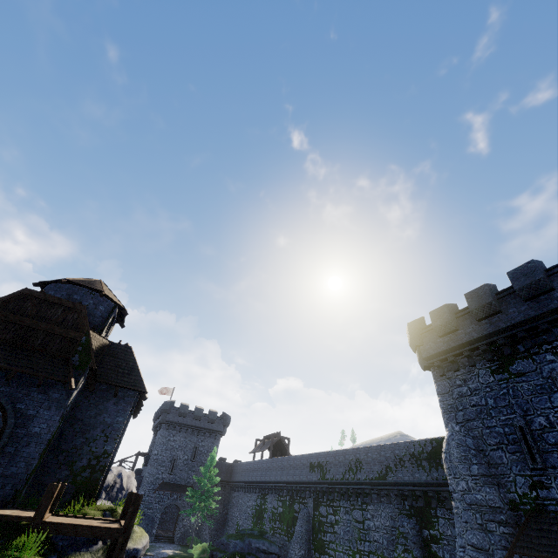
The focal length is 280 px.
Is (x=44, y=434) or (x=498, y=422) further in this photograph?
(x=498, y=422)

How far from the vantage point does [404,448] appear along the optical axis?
21.0 m

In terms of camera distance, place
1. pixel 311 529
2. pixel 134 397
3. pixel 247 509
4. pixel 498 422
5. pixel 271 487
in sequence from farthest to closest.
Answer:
pixel 247 509 → pixel 271 487 → pixel 311 529 → pixel 134 397 → pixel 498 422

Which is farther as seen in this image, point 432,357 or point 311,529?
point 311,529

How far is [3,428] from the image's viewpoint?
1225 cm

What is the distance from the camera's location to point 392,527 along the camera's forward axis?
20109 mm

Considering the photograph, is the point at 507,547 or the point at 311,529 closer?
the point at 507,547

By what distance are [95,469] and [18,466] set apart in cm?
416

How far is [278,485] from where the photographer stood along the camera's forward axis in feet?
111

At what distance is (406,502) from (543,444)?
11.7m

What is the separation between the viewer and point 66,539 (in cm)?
1152

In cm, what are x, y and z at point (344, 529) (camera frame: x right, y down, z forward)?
(558, 2125, 2366)

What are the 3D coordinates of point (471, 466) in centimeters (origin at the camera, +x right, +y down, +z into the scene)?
(974, 947, 1413)

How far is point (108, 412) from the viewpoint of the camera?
54.4 feet

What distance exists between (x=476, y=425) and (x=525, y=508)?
140 inches

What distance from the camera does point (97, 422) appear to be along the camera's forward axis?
634 inches

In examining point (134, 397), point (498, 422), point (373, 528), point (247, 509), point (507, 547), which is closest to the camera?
point (507, 547)

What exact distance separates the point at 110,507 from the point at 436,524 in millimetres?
19275

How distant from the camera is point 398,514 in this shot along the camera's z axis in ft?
65.7

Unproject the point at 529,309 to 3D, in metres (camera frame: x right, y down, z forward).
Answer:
(12.84, 1.54, 14.30)

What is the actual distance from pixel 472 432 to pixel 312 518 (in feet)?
68.9

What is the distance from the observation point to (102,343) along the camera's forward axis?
19172mm

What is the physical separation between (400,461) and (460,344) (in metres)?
10.7
